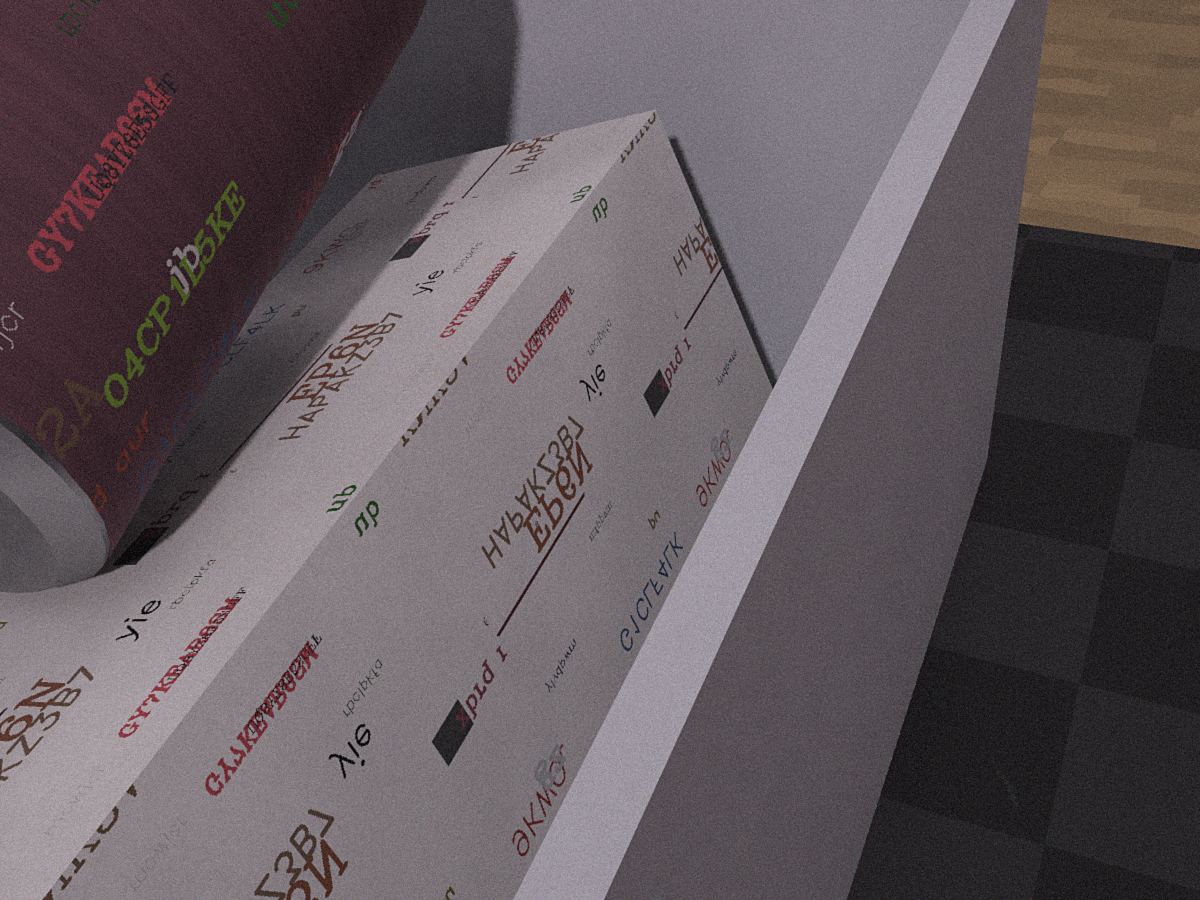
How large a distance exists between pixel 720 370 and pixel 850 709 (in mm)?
86

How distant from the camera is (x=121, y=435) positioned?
0.525ft

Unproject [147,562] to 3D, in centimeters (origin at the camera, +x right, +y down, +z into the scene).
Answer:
(-5.9, 1.5, 18.1)

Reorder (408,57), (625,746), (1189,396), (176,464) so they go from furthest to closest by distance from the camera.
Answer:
(1189,396)
(408,57)
(176,464)
(625,746)

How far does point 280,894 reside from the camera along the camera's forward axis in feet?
0.517

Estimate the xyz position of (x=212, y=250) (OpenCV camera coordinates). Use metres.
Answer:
(-0.048, -0.025, 0.170)

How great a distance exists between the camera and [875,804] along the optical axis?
23.4cm

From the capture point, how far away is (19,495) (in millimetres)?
151

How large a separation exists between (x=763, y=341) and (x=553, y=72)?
71mm

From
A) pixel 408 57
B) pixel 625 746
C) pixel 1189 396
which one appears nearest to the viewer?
pixel 625 746

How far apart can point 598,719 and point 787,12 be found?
12.7 centimetres

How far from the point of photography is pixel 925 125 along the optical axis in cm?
16.8

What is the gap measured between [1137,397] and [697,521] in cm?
12.4

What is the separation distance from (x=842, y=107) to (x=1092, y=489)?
0.325ft

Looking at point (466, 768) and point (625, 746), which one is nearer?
point (625, 746)

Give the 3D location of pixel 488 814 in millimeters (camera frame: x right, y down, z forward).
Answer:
(-15, 50, 189)

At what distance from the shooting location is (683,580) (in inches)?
4.55

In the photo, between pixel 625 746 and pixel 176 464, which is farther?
pixel 176 464

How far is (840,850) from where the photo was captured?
8.02 inches

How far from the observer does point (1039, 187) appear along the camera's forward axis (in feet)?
4.919

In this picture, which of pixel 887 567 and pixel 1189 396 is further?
pixel 1189 396

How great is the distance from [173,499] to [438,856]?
0.202ft

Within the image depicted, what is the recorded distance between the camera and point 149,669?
159 millimetres
